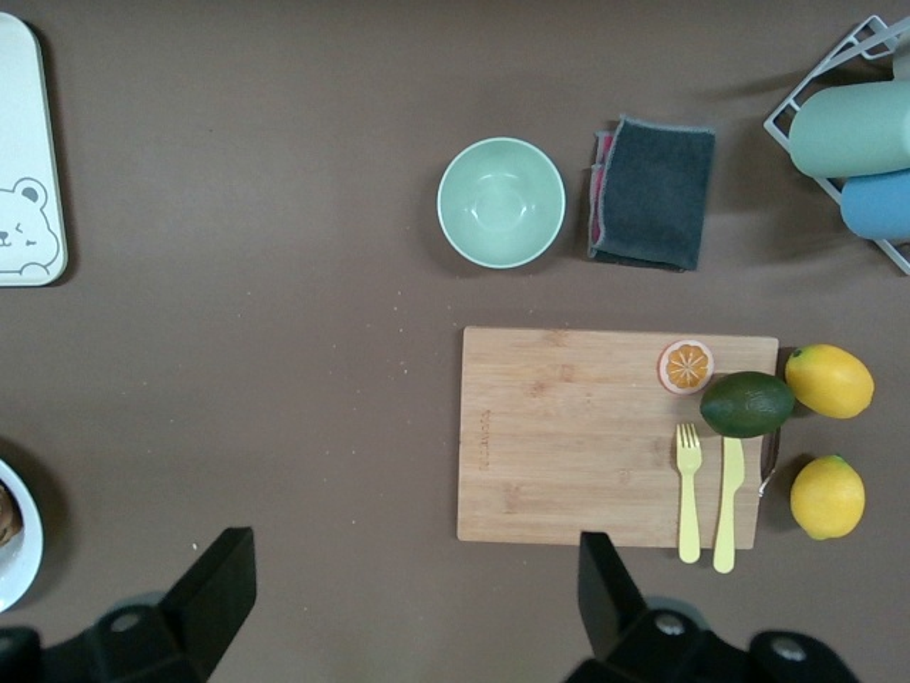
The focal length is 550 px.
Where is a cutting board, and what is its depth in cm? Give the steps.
Pixel: (570, 416)
Edge pixels: (614, 543), (621, 332)
Apparent span = √((621 − 614)² + (543 − 332)²) = 211 px
Physical span ≈ 23.5 cm
Depth = focal length × physical span ÷ apparent span = 550 × 23.5 ÷ 211 = 61.3 cm
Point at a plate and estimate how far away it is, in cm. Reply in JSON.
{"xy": [23, 551], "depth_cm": 61.1}
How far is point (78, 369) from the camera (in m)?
0.605
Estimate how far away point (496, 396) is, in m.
0.585
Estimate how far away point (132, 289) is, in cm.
59.0
